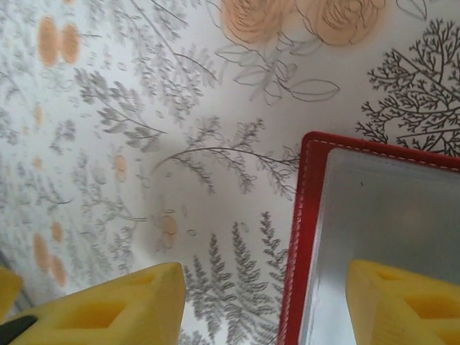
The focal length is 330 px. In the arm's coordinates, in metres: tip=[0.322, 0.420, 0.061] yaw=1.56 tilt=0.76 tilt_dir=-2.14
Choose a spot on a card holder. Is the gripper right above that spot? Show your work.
Card holder: at (303, 227)
Going straight down, the gripper lands at: (324, 242)
Gap right in the picture ≈ -0.009 m
Gap up in the picture ≈ 0.005 m
Picture right, in the arm's axes = (cos(yaw), sin(yaw)) = (cos(1.56), sin(1.56)) = (0.011, 1.000)
Picture up, in the arm's axes = (-sin(yaw), cos(yaw)) = (-1.000, 0.011)
Move = gap right · picture right + gap up · picture up = -0.009 · (0.011, 1.000) + 0.005 · (-1.000, 0.011) = (-0.005, -0.009) m
Target = tip + move = (0.322, 0.420) + (-0.005, -0.009) = (0.317, 0.411) m
Distance to move = √((-0.005)² + (-0.009)²) = 0.010 m
Lined up (within 0.02 m)? 0.010 < 0.02, so yes
